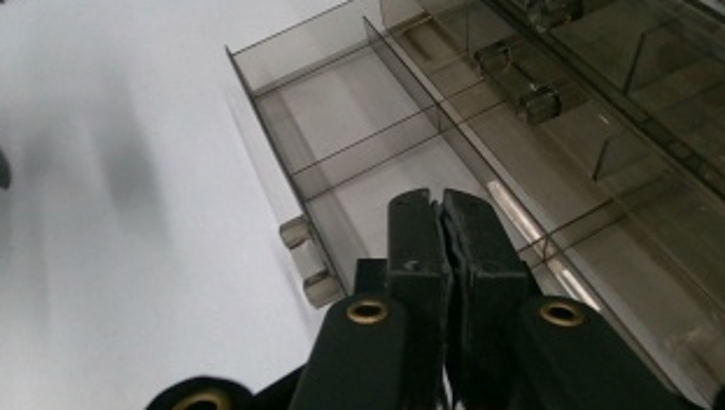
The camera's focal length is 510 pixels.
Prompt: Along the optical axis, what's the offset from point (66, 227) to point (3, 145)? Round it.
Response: It's 4 centimetres farther away.

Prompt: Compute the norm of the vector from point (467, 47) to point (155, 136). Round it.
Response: Approximately 16 centimetres.

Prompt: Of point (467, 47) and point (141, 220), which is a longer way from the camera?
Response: It would be point (141, 220).

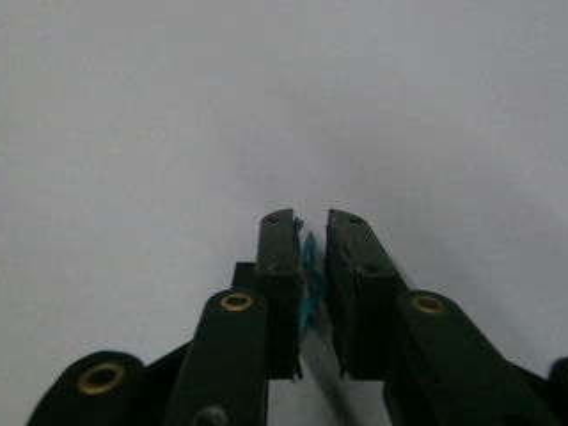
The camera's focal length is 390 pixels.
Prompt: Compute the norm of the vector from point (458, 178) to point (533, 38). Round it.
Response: Approximately 7 centimetres.

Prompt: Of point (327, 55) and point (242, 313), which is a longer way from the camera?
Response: It would be point (327, 55).

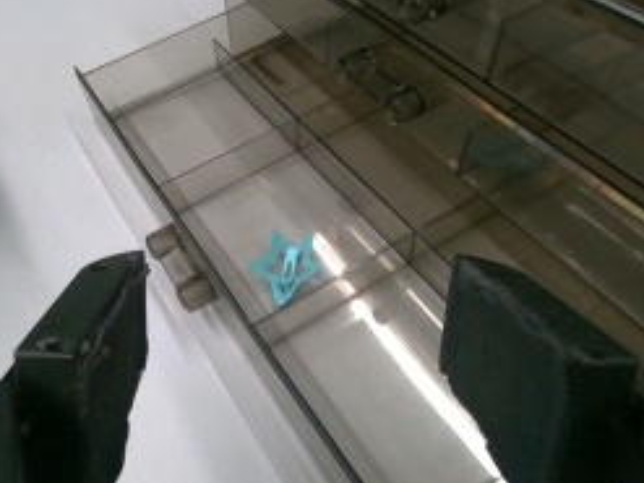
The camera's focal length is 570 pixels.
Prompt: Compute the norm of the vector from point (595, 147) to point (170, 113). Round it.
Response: Approximately 19 centimetres.

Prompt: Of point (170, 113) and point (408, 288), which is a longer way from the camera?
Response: It would be point (170, 113).

